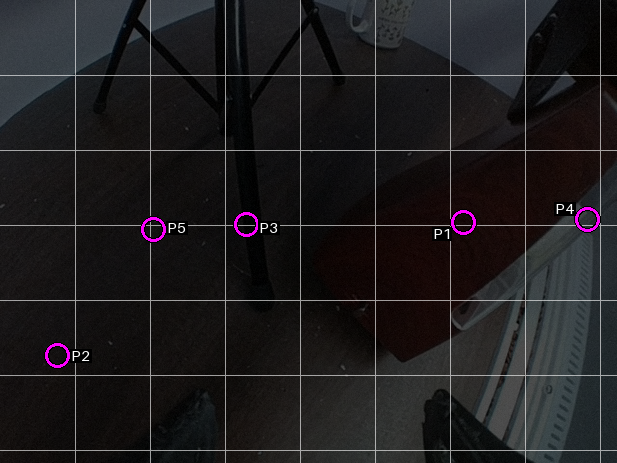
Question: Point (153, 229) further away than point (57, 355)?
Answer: yes

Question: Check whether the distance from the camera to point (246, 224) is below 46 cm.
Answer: yes

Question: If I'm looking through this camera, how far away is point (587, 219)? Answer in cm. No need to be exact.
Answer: 13 cm

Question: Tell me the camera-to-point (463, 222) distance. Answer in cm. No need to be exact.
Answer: 16 cm

